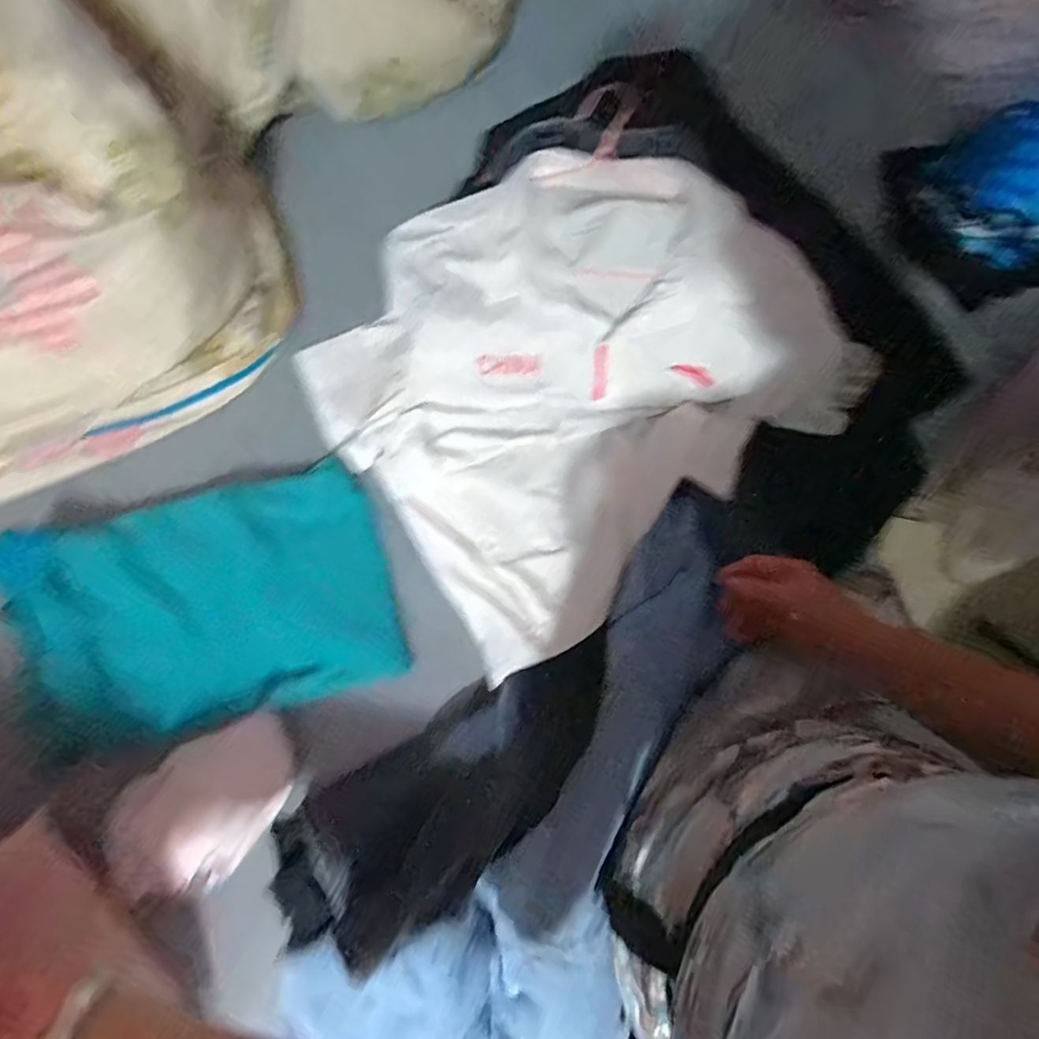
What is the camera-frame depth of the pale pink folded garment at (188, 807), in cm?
47.0
